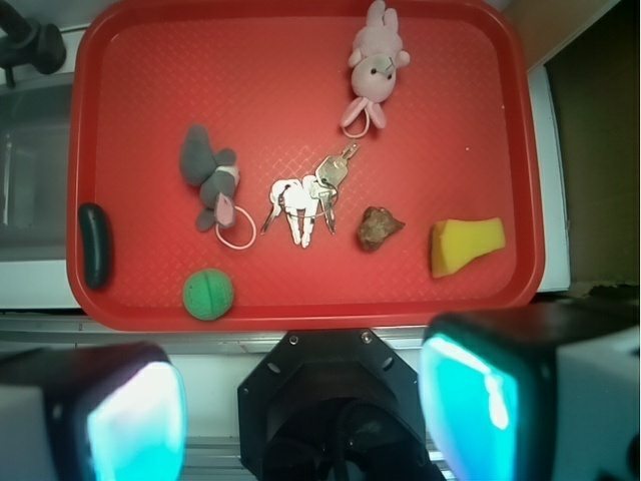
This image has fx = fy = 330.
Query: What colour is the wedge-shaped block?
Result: Yellow
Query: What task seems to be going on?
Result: The robot seems to be getting ready to pick up small objects from a tray.
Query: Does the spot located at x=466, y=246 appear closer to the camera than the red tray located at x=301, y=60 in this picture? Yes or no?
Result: Yes
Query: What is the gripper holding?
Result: Nothing
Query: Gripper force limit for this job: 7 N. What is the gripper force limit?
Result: 7 N
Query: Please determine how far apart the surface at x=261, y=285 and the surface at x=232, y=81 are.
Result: The estimated distance from the surface at x=232, y=81 to the surface at x=261, y=285 is 0.186 metres.
